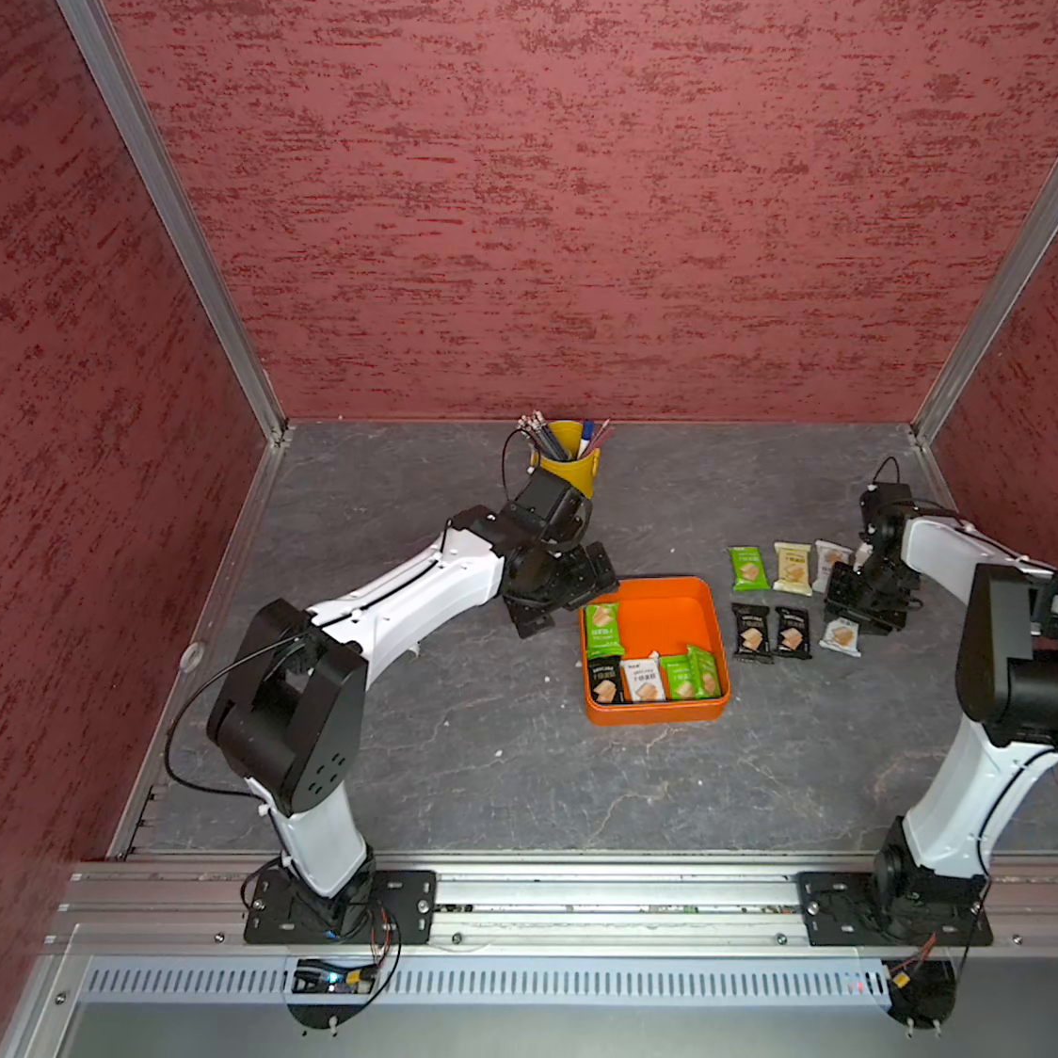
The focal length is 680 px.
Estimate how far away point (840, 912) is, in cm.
75.0
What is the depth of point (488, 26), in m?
0.78
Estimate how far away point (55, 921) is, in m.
0.74
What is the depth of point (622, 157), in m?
0.89
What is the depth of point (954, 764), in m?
0.61
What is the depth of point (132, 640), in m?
0.88
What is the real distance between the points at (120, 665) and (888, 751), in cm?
98.0
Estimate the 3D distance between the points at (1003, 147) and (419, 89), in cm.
75.6
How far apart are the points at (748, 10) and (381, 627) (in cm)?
76.8
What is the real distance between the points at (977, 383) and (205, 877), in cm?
130.4
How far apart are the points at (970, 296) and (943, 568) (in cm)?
60.6
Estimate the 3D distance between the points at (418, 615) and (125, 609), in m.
0.55
